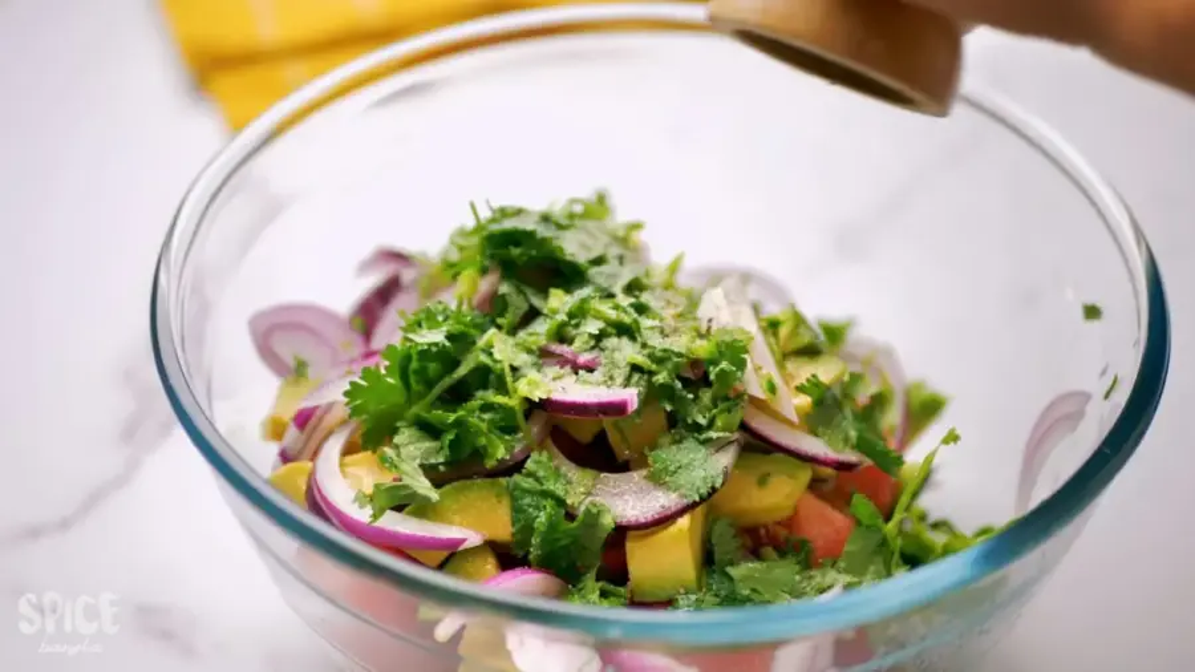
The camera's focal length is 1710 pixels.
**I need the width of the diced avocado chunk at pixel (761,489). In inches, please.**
0.7 in

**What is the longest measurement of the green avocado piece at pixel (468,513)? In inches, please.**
1.0 in

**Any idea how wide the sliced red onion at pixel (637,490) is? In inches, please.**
0.5 in

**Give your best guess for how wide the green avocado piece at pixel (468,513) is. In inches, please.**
0.6 in

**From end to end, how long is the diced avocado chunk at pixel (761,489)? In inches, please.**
1.0 in

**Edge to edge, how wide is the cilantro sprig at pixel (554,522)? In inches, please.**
0.9 in

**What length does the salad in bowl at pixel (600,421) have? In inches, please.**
7.1 in

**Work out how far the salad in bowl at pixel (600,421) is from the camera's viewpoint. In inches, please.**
16.6 in

